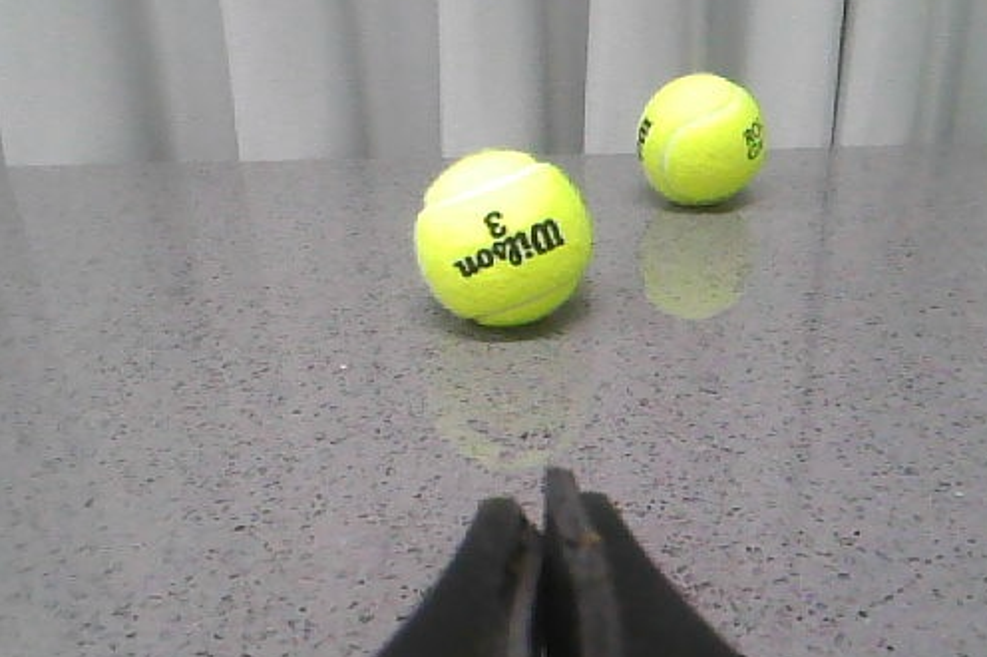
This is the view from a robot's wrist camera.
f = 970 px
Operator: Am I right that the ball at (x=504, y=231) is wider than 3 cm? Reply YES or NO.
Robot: YES
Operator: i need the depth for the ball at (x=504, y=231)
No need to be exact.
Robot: 37 cm
